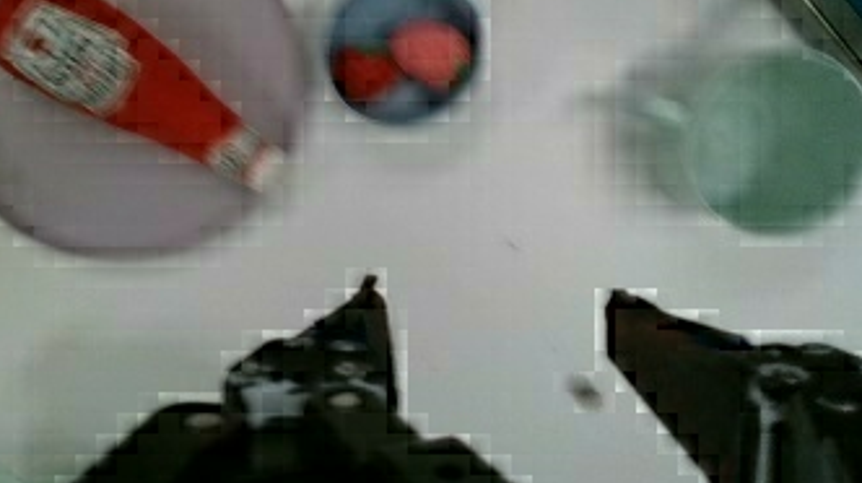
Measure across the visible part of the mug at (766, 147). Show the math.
Real size ≈ 13.0 cm
Edges: (728, 61), (801, 227)
Size in pixels = √((801 - 728)² + (227 - 61)²) = 181 px
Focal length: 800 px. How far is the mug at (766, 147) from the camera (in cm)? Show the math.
Depth = focal length · real size / size in pixels = 800 · 13.0 / 181 = 57.5 cm
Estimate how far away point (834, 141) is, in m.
0.556
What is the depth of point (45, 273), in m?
0.589
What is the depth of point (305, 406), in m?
0.110
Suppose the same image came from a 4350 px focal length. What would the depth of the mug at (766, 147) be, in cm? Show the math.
Depth = focal length · real size / size in pixels = 4350 · 13.0 / 181 = 312.4 cm
